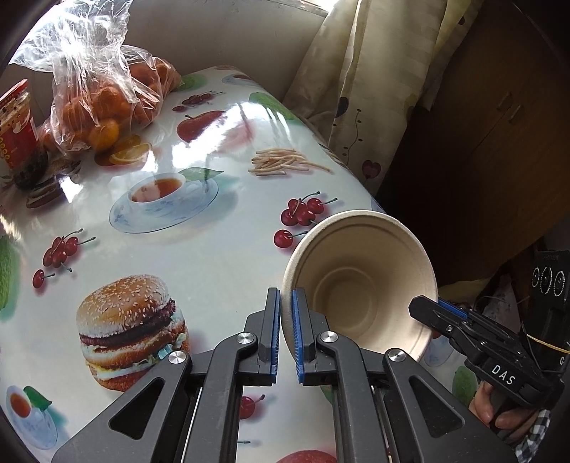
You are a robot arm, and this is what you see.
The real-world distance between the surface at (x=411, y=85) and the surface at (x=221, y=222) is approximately 0.410 meters.
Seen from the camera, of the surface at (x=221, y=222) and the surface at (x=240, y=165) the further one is the surface at (x=240, y=165).
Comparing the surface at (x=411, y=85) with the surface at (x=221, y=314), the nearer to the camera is the surface at (x=221, y=314).
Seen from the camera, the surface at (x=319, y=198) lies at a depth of 0.228 meters.
